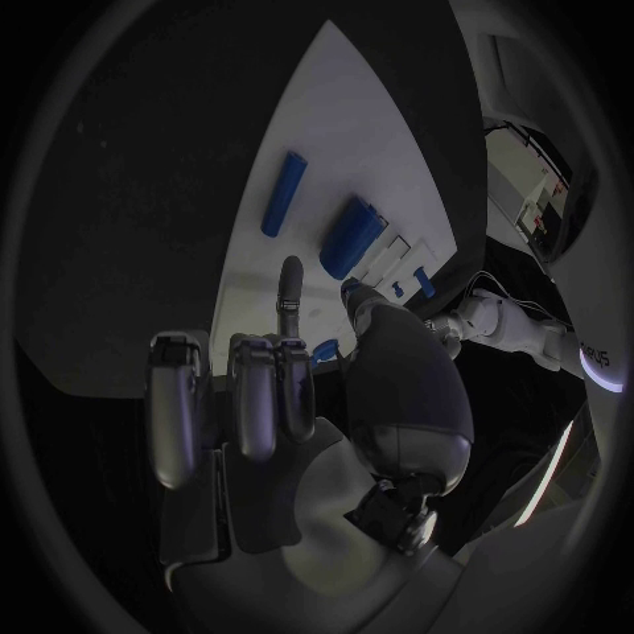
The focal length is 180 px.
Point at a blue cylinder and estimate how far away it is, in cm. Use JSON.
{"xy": [293, 165], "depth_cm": 10.6}
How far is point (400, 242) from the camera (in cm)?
19.0
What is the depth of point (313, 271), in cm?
20.6
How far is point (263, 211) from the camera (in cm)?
13.5
